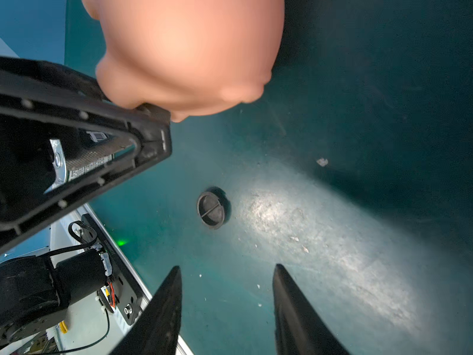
I'm wondering whether the dark round plug is less wide than 2 centimetres. Yes or no?
Answer: no
